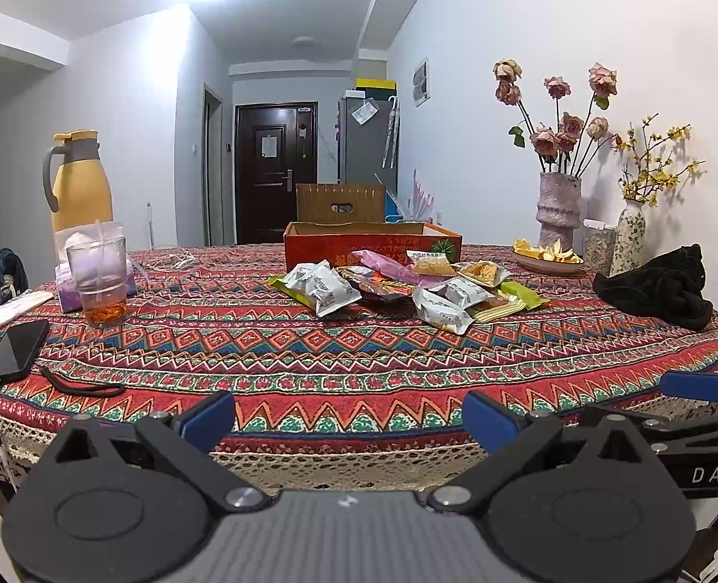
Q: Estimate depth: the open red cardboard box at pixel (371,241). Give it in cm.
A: 62.6cm
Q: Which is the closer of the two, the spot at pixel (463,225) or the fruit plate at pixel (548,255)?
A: the fruit plate at pixel (548,255)
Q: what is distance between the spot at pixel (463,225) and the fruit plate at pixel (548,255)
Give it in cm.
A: 123.4cm
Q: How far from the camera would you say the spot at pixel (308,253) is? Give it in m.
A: 0.618m
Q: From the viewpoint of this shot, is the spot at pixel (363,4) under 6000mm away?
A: yes
